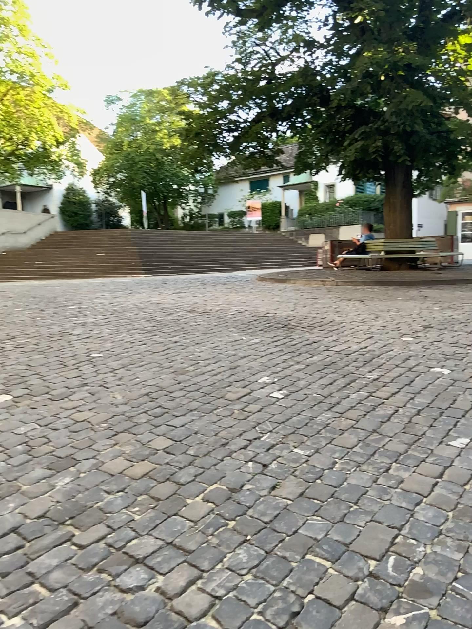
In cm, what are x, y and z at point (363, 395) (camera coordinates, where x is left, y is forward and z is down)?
(-94, 382, 64)

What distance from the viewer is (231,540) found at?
7.04 feet

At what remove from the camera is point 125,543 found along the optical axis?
85.0 inches

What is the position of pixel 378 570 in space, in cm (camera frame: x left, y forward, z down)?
(-53, 195, 98)

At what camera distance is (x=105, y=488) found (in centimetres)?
259

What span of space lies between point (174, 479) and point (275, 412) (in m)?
1.06

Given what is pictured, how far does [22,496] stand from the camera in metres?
2.54

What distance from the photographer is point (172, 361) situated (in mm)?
4879

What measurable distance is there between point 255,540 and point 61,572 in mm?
762

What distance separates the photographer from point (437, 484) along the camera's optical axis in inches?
99.7

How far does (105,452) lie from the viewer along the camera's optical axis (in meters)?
3.00

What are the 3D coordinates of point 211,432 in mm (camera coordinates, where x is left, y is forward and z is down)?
(146, 3238, 772)

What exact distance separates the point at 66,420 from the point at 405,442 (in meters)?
2.15

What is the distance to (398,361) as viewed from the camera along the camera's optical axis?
471 cm

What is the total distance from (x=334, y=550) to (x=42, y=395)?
2.69 meters

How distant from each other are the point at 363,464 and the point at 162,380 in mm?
2004

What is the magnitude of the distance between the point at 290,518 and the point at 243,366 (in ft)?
7.91

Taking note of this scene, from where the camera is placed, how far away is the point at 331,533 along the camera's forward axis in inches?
85.5
